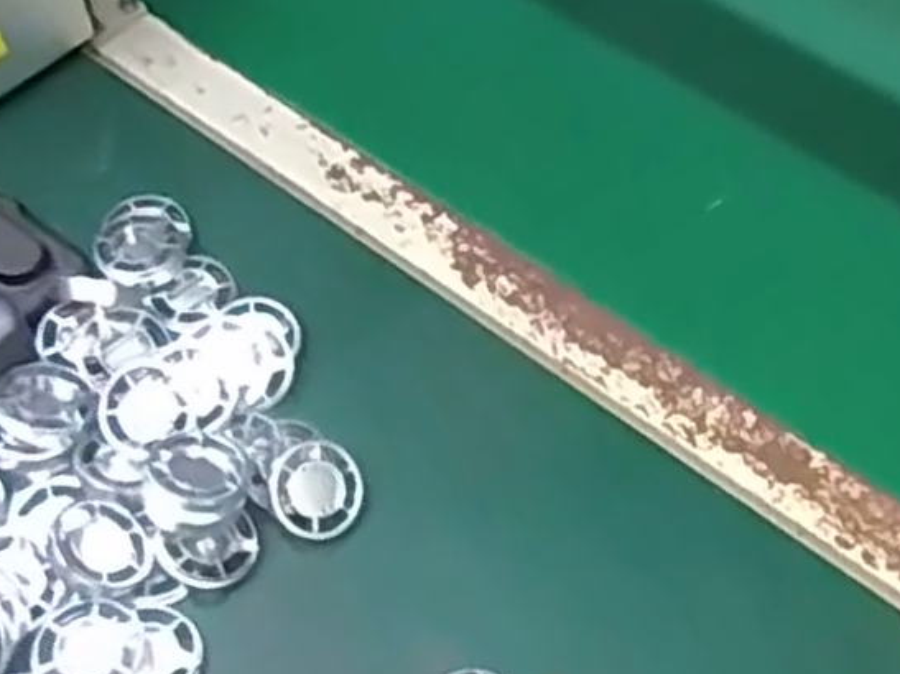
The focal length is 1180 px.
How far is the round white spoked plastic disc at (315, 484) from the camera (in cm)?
47.7
